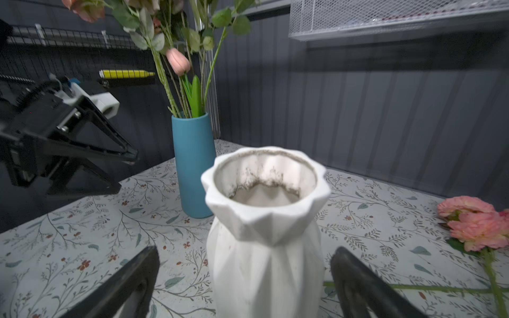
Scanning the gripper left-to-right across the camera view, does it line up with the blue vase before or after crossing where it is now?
before

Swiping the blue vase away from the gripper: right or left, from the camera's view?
left

